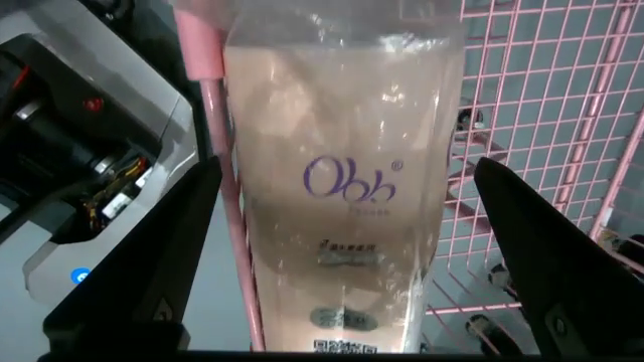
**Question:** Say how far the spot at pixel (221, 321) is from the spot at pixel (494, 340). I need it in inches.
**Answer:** I'd say 39.5in.

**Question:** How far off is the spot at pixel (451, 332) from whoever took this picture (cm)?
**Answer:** Maybe 131.5cm.

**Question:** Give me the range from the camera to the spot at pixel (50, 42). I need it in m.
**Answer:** The spot at pixel (50, 42) sits about 0.510m away.

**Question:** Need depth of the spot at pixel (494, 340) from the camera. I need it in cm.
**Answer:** 124.4cm or so.

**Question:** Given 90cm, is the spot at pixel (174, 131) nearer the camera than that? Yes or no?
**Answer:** Yes.

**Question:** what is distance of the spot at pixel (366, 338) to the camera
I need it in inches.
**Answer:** 5.4in, roughly.

